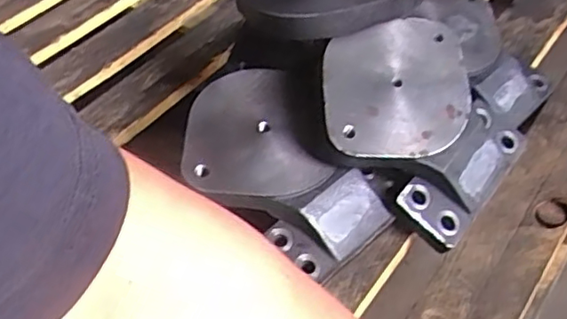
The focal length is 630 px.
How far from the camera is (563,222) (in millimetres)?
542

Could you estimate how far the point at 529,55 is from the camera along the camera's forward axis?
706 mm

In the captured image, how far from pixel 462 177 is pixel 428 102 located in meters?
0.069

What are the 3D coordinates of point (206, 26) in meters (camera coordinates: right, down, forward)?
(-0.103, -0.178, 0.838)

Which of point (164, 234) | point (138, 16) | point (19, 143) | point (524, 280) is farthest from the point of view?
point (138, 16)

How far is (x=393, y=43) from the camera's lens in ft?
1.780

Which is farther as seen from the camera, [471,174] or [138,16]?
[138,16]

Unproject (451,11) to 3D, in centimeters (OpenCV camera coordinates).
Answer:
(17.6, -15.5, 66.6)

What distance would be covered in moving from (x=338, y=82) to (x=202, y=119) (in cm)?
13.6

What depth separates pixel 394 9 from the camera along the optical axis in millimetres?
525

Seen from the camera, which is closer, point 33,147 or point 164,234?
point 33,147

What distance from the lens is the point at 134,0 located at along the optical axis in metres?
0.947

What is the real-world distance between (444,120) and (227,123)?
187 millimetres

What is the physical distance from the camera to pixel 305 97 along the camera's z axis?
0.525 m

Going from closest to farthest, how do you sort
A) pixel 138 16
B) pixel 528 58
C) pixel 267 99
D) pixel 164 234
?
pixel 164 234 < pixel 267 99 < pixel 528 58 < pixel 138 16

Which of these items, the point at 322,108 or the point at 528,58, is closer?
the point at 322,108

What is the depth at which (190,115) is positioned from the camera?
58.1 cm

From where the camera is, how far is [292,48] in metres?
0.556

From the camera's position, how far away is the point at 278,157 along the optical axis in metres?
0.530

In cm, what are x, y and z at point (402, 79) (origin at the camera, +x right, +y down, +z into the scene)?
(10.0, -6.8, 53.4)

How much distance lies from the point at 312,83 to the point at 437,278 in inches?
7.40

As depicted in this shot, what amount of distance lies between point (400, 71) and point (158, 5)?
0.477 m
